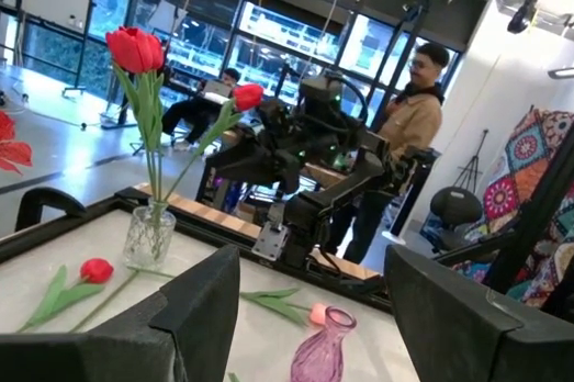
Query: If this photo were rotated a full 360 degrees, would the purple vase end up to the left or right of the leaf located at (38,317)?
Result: Right.
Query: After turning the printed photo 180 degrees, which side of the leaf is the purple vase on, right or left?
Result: Left.
